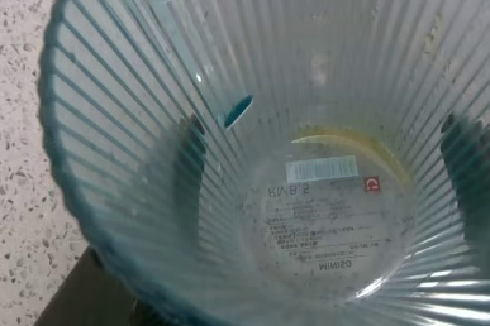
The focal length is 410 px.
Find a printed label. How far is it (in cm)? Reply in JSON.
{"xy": [322, 166], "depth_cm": 15.5}
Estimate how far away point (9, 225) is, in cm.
18.7
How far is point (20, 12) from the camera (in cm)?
20.1
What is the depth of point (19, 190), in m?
0.189
